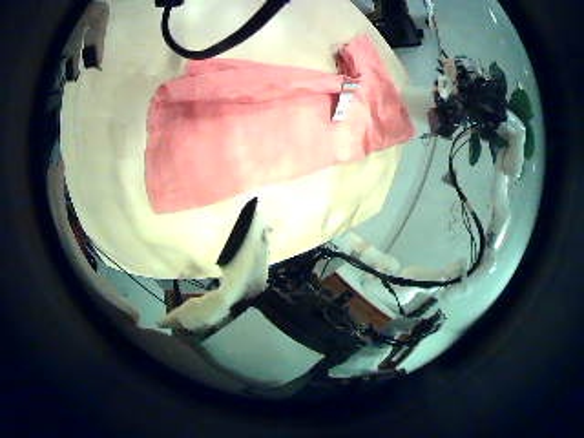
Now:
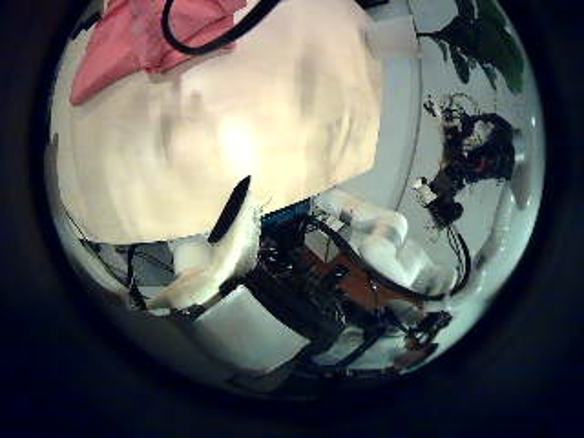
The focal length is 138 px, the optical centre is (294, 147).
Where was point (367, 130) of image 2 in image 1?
[384, 183]
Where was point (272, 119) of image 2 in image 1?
[324, 195]
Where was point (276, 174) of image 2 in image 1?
[315, 229]
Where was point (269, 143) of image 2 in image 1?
[317, 210]
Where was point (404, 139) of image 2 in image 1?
[411, 182]
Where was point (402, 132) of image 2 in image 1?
[411, 176]
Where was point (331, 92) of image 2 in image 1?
[366, 164]
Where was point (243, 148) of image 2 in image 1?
[300, 217]
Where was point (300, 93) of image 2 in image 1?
[346, 172]
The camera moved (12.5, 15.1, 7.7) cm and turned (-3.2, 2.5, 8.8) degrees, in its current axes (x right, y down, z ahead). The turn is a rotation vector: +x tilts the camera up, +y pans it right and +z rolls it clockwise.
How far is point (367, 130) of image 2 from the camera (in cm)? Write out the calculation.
In image 1: (384, 183)
Lens distortion: too large to triangulate
Depth ≈ 55.3 cm
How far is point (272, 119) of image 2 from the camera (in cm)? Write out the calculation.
In image 1: (324, 195)
Lens distortion: small
Corrected for the turn = (324, 195) rotated by (3.2, -2.5, -8.8) degrees = (324, 182)
Disparity in y = 182 − 119 = 63 px
Pixels from centre = 182 − 147 = 35 px
Depth = (focal length × move down − pixels from centre × move ahead) / disparity = (138 × 15.1 − 35 × 7.7) / 63 = (2083.8 − 269.5) / 63 = 1814.3 / 63 = 28.8 cm
